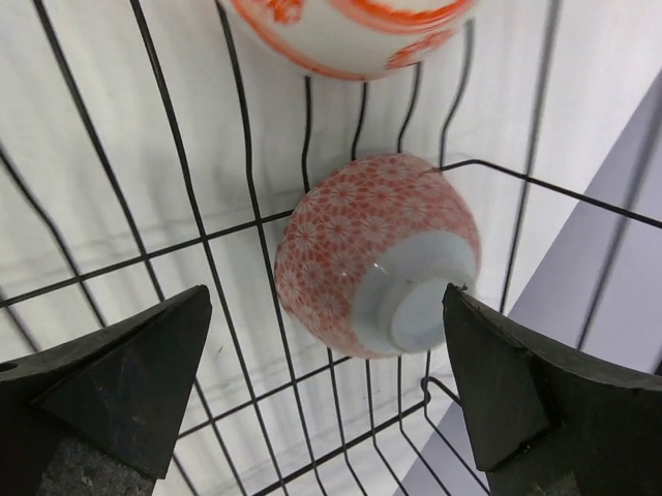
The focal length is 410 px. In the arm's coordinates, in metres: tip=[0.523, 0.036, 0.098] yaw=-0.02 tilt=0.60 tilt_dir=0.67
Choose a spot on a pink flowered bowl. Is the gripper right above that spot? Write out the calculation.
Pink flowered bowl: pixel (378, 253)
Going straight down, the gripper lands at: (262, 220)
Error right in the image ≈ 0.031 m
Error up in the image ≈ 0.004 m
Image right, in the arm's axes = (cos(yaw), sin(yaw)) = (cos(-0.02), sin(-0.02)) = (1.000, -0.020)
Image up, in the arm's axes = (-sin(yaw), cos(yaw)) = (0.020, 1.000)
Move = error right · image right + error up · image up = 0.031 · (1.000, -0.020) + 0.004 · (0.020, 1.000) = (0.031, 0.003) m
Goal = tip + move = (0.523, 0.036) + (0.031, 0.003) = (0.554, 0.039) m
Length of the move = √(0.031² + 0.003²) = 0.031 m
Lined up (within 0.02 m)? 0.031 ≥ 0.02, so no
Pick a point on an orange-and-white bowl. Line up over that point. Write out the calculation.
Orange-and-white bowl: pixel (352, 26)
Going straight down, the gripper lands at: (262, 220)
Error right in the image ≈ 0.014 m
Error up in the image ≈ 0.087 m
Image right, in the arm's axes = (cos(yaw), sin(yaw)) = (cos(-0.02), sin(-0.02)) = (1.000, -0.020)
Image up, in the arm's axes = (-sin(yaw), cos(yaw)) = (0.020, 1.000)
Move = error right · image right + error up · image up = 0.014 · (1.000, -0.020) + 0.087 · (0.020, 1.000) = (0.016, 0.087) m
Goal = tip + move = (0.523, 0.036) + (0.016, 0.087) = (0.539, 0.123) m
Length of the move = √(0.016² + 0.087²) = 0.088 m
Lined up to begin with (within 0.02 m)? 0.088 ≥ 0.02, so no
